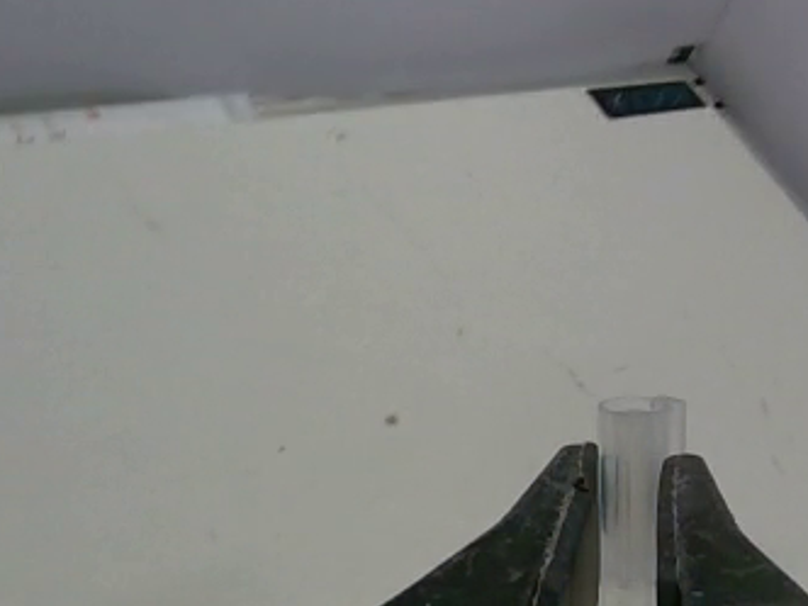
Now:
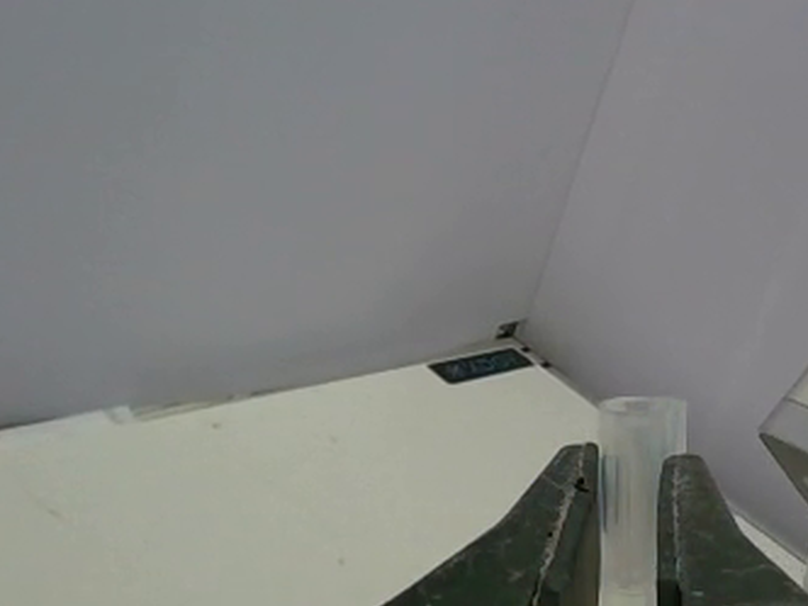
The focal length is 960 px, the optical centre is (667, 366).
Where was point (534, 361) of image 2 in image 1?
[706, 100]
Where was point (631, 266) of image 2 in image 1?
out of view
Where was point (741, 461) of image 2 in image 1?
out of view
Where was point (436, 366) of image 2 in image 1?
[597, 92]
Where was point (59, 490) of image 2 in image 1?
[162, 197]
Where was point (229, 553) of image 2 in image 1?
[340, 305]
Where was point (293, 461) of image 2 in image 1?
[422, 196]
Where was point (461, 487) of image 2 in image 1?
[604, 259]
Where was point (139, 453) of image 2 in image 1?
[254, 162]
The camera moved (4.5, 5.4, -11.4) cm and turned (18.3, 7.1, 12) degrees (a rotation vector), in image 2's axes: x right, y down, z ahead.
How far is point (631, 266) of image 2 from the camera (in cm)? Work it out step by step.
Match in image 1: out of view, so can't triangulate
Depth ≈ 91.7 cm
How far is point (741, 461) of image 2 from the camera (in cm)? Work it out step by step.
Match in image 1: out of view, so can't triangulate
Depth ≈ 88.0 cm
